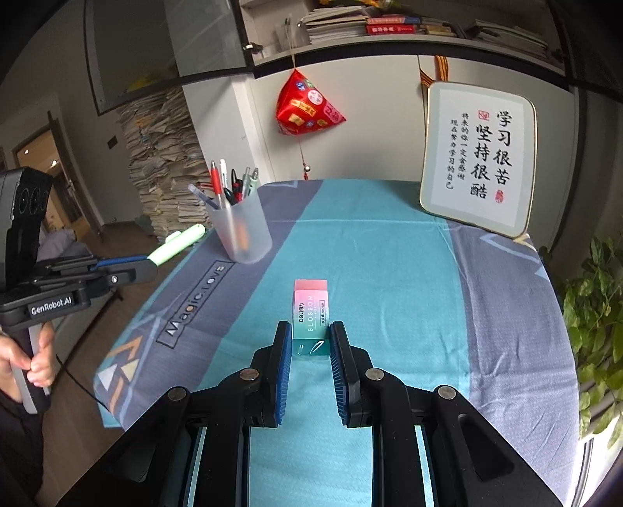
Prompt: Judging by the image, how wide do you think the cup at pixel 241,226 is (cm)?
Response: Approx. 7.1 cm

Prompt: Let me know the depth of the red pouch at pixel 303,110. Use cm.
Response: Approx. 51.0 cm

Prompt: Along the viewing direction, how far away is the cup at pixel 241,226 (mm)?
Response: Approx. 307 mm

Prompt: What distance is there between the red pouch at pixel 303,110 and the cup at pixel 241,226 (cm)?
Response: Approx. 40.0 cm

